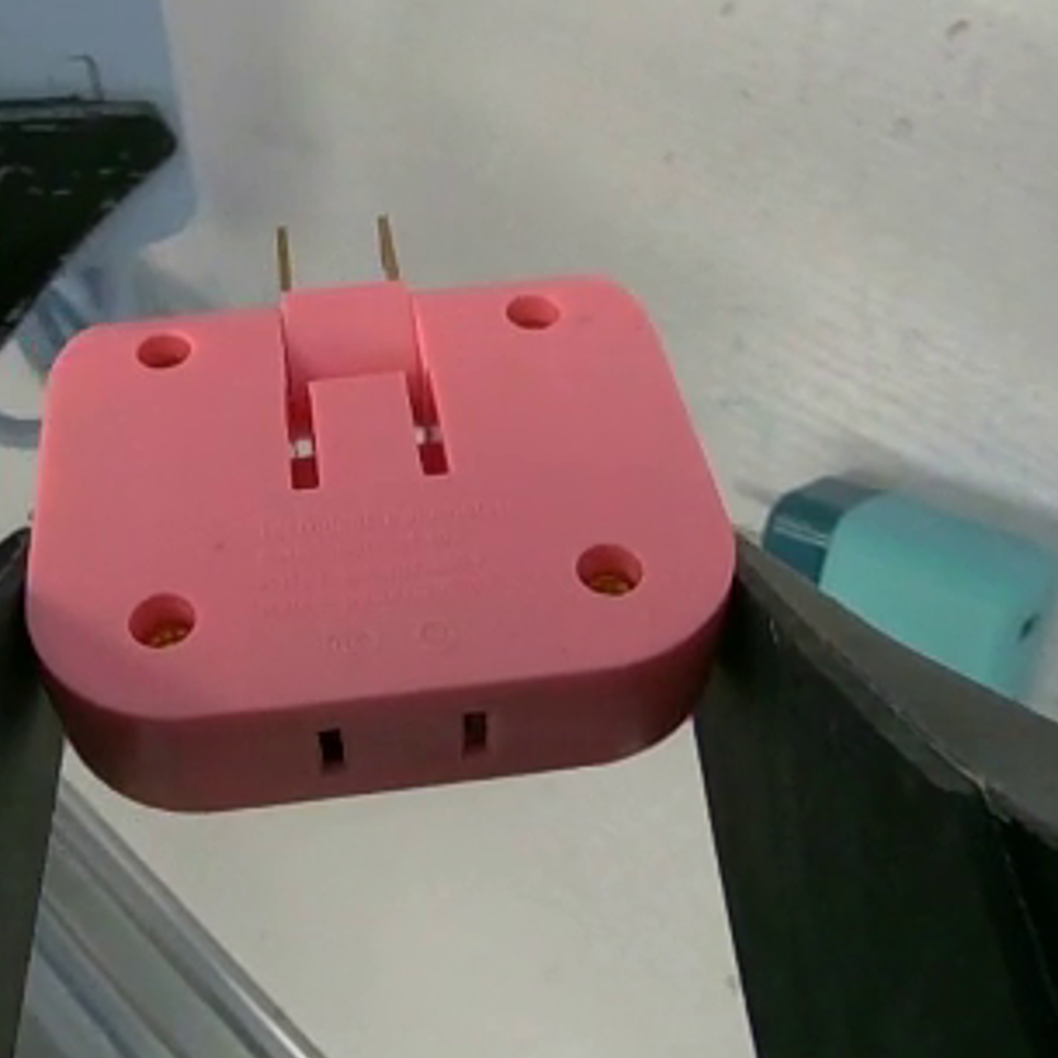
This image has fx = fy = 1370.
[request] If both were identical tools, which would look smaller to this wrist camera, the pink adapter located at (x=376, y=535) or the teal plug?
[reply] the teal plug
[request] To decrease the gap between the pink adapter and the teal plug by moving only the pink adapter, do I sweep it left or right in the image?
[reply] right
[request] Is a left pan the correct fix for the teal plug being off-centre?
[reply] no
[request] With fake shallow focus locked on the nearest part of the scene, which of the teal plug or the pink adapter would look crisper?
[reply] the pink adapter
